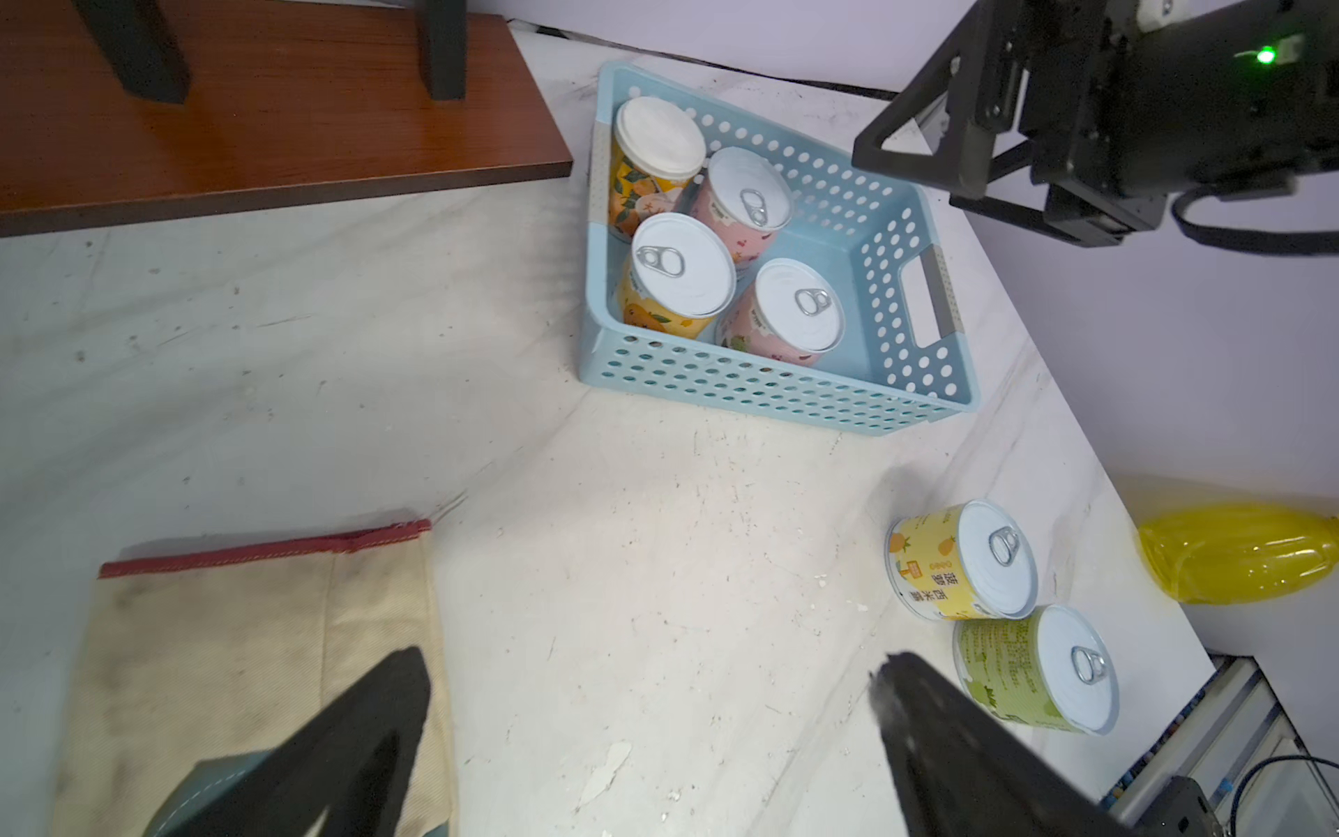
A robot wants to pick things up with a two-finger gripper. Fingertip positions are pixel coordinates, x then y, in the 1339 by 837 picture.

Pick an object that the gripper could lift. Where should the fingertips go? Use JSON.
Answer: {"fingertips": [[948, 499], [954, 624]]}

